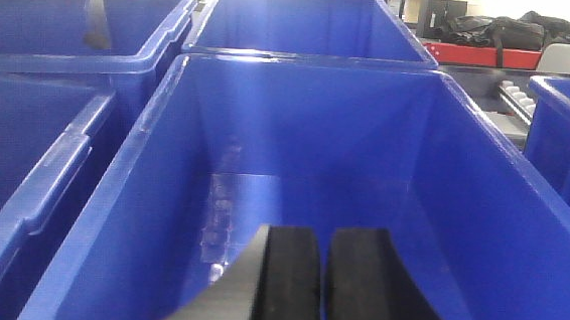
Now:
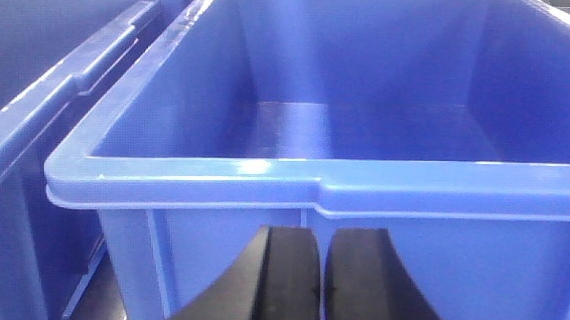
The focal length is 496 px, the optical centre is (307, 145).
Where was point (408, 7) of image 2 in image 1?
[359, 93]
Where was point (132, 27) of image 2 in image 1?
[86, 138]
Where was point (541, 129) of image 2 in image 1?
[473, 234]
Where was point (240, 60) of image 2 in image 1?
[195, 139]
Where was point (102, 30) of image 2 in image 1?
[56, 144]
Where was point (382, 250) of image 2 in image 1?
on the gripper
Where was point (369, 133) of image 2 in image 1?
[318, 214]
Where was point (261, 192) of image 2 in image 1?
out of view
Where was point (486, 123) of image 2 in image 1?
[428, 208]
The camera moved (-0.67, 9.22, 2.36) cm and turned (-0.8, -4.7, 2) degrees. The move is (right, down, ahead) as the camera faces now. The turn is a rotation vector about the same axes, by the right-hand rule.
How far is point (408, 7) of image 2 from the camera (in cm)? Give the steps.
Same point in image 1: (359, 93)
Lens distortion: small
Without the rotation = (359, 93) rotated by (0.8, 4.7, -2) degrees = (399, 83)
Parallax in y = 83 − 7 = 76 px
Pixels from centre = 83 − 145 = -62 px
Depth = (focal length × move down − pixels from centre × move ahead) / parallax = (496 × 9.22 − (-62) × 2.36) / 76 = (4573.12 − (-146.32)) / 76 = 4719.44 / 76 = 62.1 cm
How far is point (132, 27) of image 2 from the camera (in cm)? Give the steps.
Same point in image 1: (86, 138)
Lens distortion: small
Without the rotation = (86, 138) rotated by (0.8, 4.7, -2) degrees = (133, 138)
Parallax in y = 138 − 27 = 111 px
Pixels from centre = 138 − 145 = -7 px
Depth = (focal length × move down − pixels from centre × move ahead) / parallax = (496 × 9.22 − (-7) × 2.36) / 111 = (4573.12 − (-16.52)) / 111 = 4589.64 / 111 = 41.3 cm
